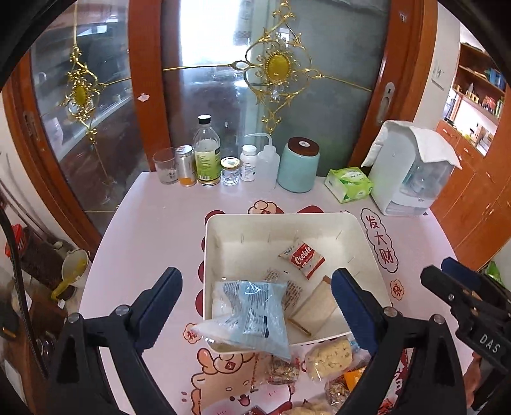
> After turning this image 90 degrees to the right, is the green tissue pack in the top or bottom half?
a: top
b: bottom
b
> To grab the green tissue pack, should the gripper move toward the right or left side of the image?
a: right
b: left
a
